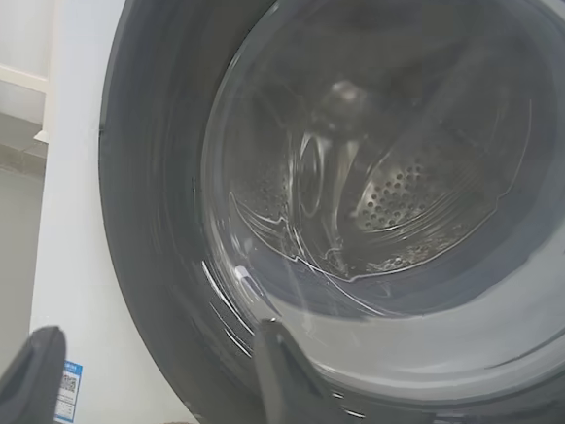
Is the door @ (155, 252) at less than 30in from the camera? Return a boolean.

True

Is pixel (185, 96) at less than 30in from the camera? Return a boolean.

True

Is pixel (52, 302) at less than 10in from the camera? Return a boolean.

False

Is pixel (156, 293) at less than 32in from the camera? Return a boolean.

True

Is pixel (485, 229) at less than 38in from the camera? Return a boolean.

True

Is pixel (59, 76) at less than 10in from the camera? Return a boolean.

False

